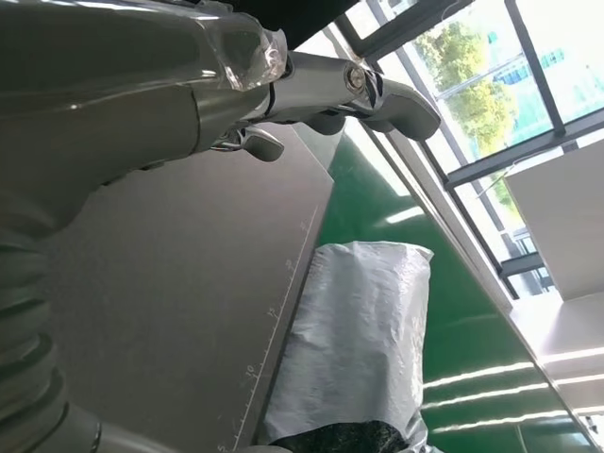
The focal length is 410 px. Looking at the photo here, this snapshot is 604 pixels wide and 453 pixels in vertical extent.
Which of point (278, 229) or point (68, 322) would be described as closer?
point (68, 322)

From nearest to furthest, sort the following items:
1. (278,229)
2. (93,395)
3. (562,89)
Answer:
(93,395), (278,229), (562,89)

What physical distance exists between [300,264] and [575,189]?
111.94 inches

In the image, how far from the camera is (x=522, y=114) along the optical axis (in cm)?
271.5

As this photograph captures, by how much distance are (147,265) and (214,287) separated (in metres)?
0.049

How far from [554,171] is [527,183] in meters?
0.187

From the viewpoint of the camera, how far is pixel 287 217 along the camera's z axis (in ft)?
1.208

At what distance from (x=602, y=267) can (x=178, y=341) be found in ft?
11.123

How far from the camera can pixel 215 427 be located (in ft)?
0.792

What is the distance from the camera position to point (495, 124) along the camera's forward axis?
285.5 cm

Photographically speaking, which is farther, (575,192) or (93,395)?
(575,192)

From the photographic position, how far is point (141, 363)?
0.729 feet

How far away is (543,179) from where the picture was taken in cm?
262.0

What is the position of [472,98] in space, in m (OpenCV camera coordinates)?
(1.207, -0.905, 2.816)

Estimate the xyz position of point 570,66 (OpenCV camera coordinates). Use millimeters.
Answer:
(1624, -969, 2353)

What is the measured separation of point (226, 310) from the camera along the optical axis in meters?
0.279

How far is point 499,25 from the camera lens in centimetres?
244.0

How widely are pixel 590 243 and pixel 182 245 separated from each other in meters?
3.229

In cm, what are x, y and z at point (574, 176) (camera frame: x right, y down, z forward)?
(175.7, -32.0, 250.9)

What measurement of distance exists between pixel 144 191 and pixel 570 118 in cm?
301.0

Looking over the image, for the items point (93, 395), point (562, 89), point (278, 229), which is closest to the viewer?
point (93, 395)

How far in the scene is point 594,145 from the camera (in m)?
2.341
